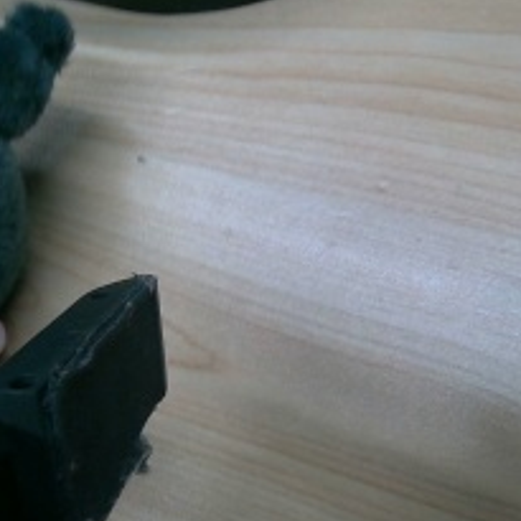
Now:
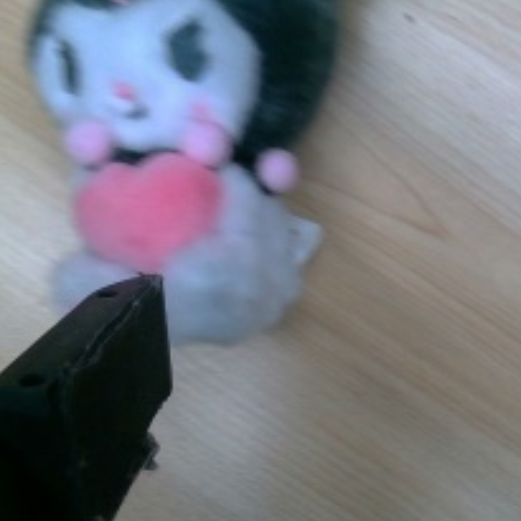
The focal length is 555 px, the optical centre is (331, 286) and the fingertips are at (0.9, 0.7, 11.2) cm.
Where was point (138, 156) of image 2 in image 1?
out of view
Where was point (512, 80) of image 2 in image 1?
[260, 186]
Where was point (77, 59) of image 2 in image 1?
out of view
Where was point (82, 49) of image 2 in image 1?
out of view
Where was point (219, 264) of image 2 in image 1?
out of view
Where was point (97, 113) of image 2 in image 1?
out of view
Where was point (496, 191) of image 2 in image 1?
[270, 301]
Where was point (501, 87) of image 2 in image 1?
[251, 196]
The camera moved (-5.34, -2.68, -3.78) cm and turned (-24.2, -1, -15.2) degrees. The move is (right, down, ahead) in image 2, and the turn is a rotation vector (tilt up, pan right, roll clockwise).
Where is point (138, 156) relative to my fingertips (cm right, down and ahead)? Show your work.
Match in image 1: out of view, so can't triangulate
Depth by eye ≈ 11.9 cm
Right of the camera = (x - centre x) × depth / focal length = (138 - 331) × 11.9 / 555 = -4.1 cm
Down from the camera = (y - centre y) × depth / focal length = (156 - 286) × 11.9 / 555 = -2.8 cm
From the fingertips = (right, down, depth) - fingertips = (-4.1, -2.8, 11.9) - (0.9, 0.7, 11.2) = (-5.0, -3.5, 0.7) cm
Is that point where the fingertips would close? no
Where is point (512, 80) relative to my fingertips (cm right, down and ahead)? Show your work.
Match in image 1: (260, 186)
Lens distortion: small
With the camera's turn undone = (260, 186) rotated by (24.2, 1, 15.2) degrees = (327, -109)
Disparity in y = -109 - 80 = -189 px
Pixels from centre = -109 - 286 = -395 px
Depth = (focal length × move down - pixels from centre × move ahead) / disparity = (555 × (-2.68) - (-395) × (-3.78)) / (-189) = (-1487.4 - 1493.1) / (-189) = -2980.5 / (-189) = 15.8 cm
Right of the camera = (x - centre x) × depth / focal length = (512 - 331) × 15.8 / 555 = 5.2 cm
Down from the camera = (y - centre y) × depth / focal length = (80 - 286) × 15.8 / 555 = -5.9 cm
From the fingertips = (right, down, depth) - fingertips = (5.2, -5.9, 15.8) - (0.9, 0.7, 11.2) = (4.3, -6.6, 4.6) cm
Is that point where the fingertips would close? no
